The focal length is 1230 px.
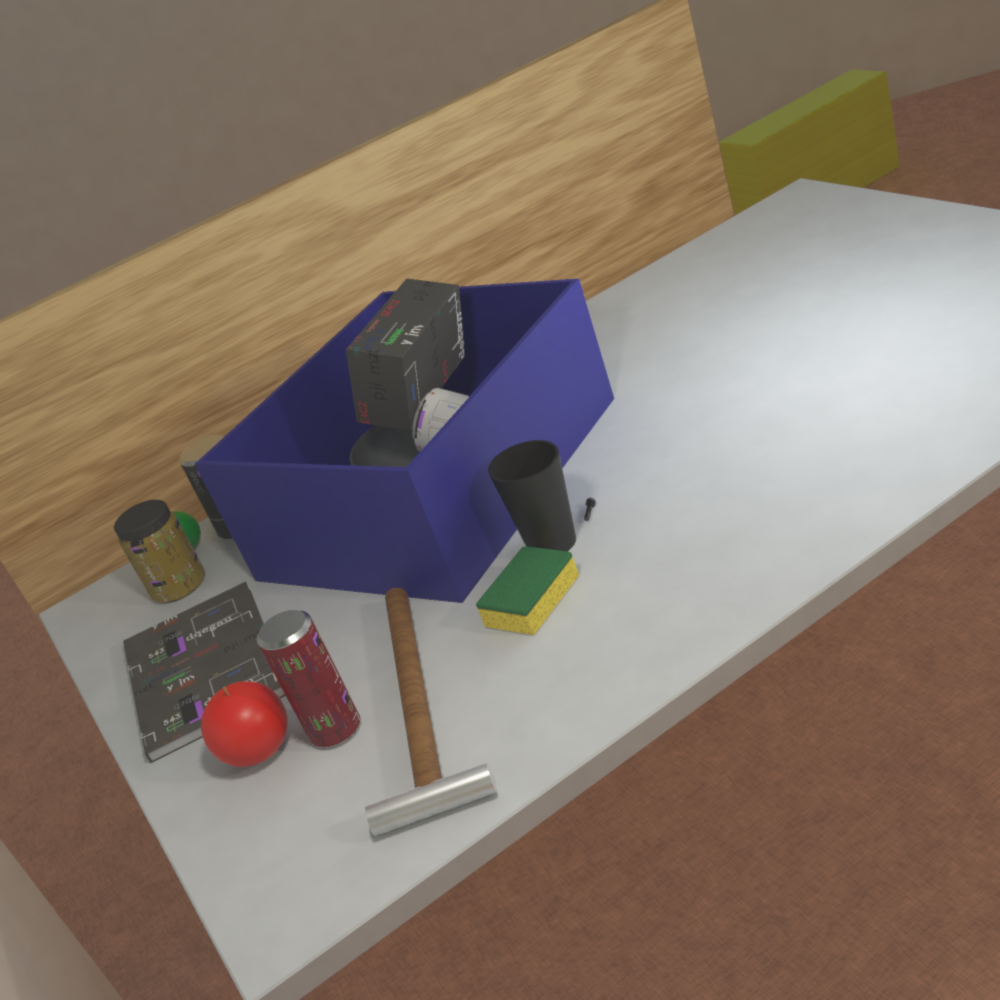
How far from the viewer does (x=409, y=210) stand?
1859 millimetres

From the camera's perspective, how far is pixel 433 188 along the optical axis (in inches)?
73.55

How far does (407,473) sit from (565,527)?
191mm

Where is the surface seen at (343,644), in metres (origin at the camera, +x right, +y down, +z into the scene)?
(-0.165, 0.153, 1.297)

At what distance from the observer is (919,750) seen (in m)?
2.022

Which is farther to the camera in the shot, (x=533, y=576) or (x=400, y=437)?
(x=400, y=437)

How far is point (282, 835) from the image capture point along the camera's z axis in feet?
3.566

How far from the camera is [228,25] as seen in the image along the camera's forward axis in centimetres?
452.7

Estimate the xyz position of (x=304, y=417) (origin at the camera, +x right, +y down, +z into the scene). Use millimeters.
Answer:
(-240, -101, 1507)

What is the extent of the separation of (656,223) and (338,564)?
3.371ft

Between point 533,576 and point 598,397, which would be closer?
point 533,576

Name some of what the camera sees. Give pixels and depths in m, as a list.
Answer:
- cup (535, 494): 1.256 m
- sponge (527, 590): 1.222 m

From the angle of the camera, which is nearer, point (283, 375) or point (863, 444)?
point (863, 444)

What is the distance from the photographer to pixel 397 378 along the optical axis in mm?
1354

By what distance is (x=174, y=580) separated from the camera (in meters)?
1.455

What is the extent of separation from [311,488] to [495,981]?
3.250 ft

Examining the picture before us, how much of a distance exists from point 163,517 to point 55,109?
3869 mm

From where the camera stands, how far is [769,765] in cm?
209.3
